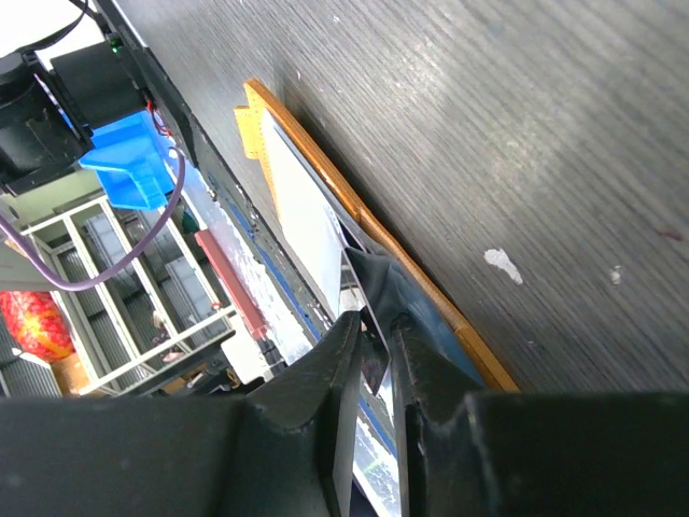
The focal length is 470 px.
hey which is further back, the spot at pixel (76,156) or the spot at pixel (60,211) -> the spot at pixel (60,211)
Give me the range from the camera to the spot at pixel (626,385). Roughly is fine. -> 0.08 meters
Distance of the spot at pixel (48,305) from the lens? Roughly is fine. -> 3.65 meters
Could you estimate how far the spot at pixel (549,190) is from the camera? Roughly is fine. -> 0.07 meters
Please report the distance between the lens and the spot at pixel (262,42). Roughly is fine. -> 0.15 meters
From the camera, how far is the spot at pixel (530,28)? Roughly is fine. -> 0.06 meters
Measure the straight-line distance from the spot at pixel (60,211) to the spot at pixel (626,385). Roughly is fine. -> 4.97 meters
